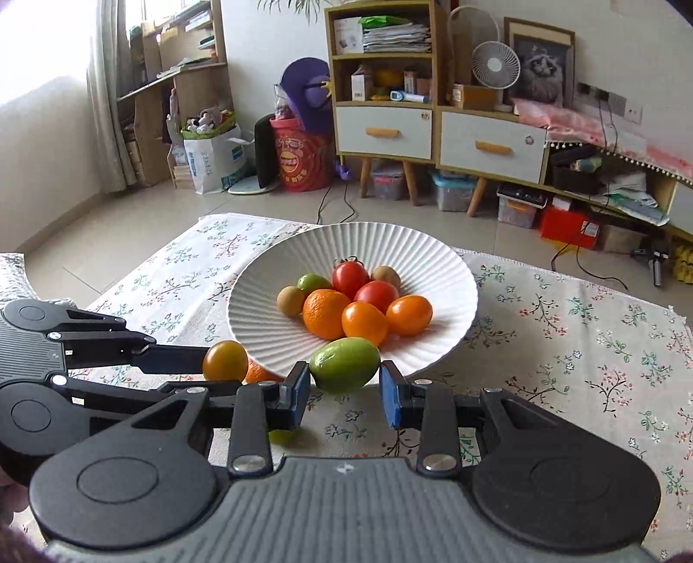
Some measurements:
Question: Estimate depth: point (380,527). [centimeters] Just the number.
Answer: 4.1

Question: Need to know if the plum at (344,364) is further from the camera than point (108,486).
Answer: yes

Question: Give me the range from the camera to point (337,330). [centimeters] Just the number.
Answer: 25.0

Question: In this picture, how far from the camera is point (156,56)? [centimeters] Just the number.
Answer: 153.8

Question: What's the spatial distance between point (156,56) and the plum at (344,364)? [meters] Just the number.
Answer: 2.616

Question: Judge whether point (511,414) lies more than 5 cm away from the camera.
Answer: yes

